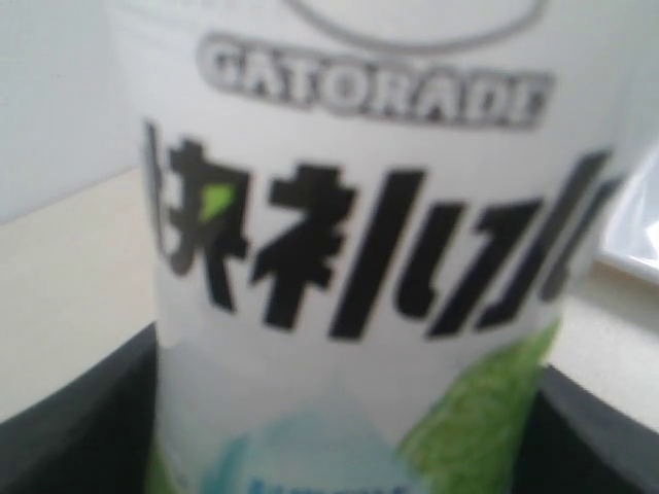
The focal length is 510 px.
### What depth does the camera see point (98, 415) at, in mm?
72 millimeters

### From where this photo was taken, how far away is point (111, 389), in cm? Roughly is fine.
8 centimeters

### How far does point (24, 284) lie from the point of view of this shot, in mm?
215 millimeters

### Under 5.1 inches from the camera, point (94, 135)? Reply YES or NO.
NO

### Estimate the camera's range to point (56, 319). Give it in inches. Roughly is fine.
8 inches

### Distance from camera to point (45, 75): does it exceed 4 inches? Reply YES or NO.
YES

